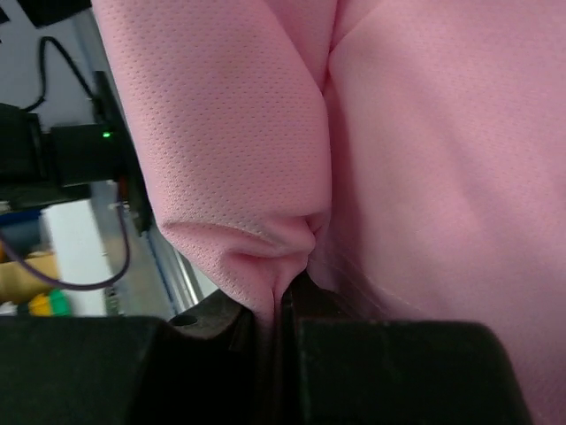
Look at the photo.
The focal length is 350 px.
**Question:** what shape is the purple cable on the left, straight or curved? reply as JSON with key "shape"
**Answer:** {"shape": "curved"}

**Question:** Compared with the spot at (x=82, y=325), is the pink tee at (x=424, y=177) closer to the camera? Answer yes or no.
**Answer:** No.

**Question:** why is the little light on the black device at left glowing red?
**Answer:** The little light on the black device is green, not red.

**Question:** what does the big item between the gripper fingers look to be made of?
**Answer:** thin fabric with a dimpled mesh texture

